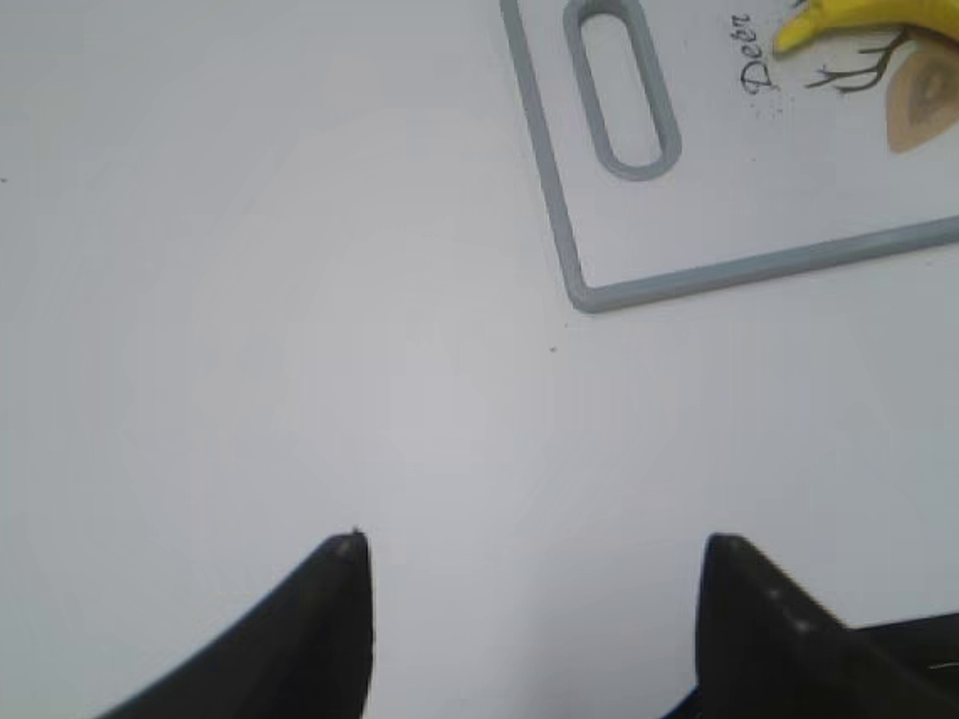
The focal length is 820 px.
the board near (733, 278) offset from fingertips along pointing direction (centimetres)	25.6
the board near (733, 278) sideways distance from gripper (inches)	right: 3.6
